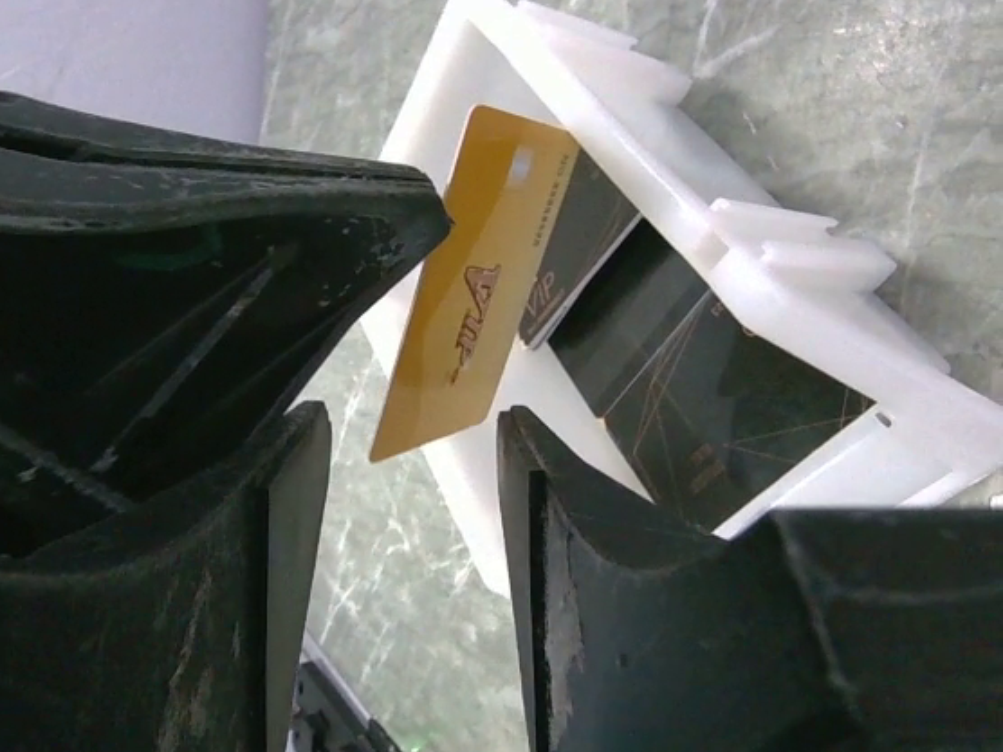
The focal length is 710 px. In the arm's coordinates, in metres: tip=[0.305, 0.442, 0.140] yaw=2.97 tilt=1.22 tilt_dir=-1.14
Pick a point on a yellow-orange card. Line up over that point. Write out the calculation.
Yellow-orange card: at (516, 159)
Going straight down, the gripper lands at: (424, 414)
Gap right in the image ~ 0.002 m
Gap up in the image ~ 0.057 m
Image right, in the arm's axes = (cos(yaw), sin(yaw)) = (cos(2.97), sin(2.97)) = (-0.985, 0.171)
Image up, in the arm's axes = (-sin(yaw), cos(yaw)) = (-0.171, -0.985)
Move = gap right * image right + gap up * image up = 0.002 * (-0.985, 0.171) + 0.057 * (-0.171, -0.985) = (-0.012, -0.056) m
Goal = tip + move = (0.305, 0.442) + (-0.012, -0.056) = (0.293, 0.386) m
Length of the move = sqrt((-0.012)**2 + (-0.056)**2) = 0.057 m
Lined up before moving (within 0.02 m)? 0.057 >= 0.02, so no
